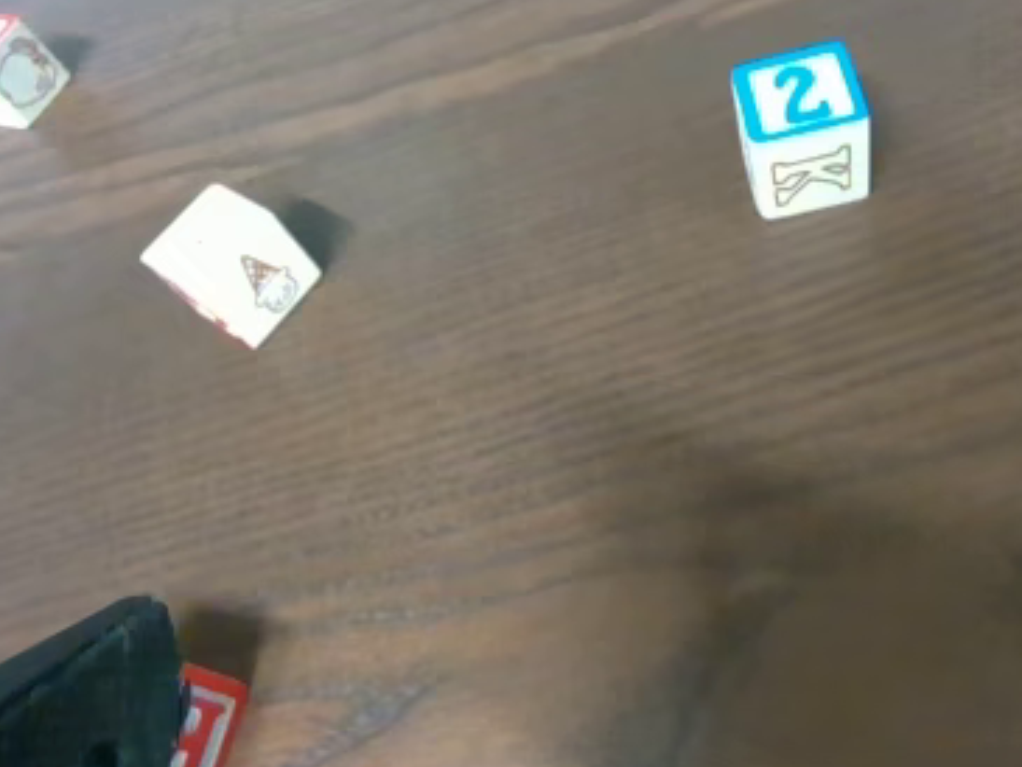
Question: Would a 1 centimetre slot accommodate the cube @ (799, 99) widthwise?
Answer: No

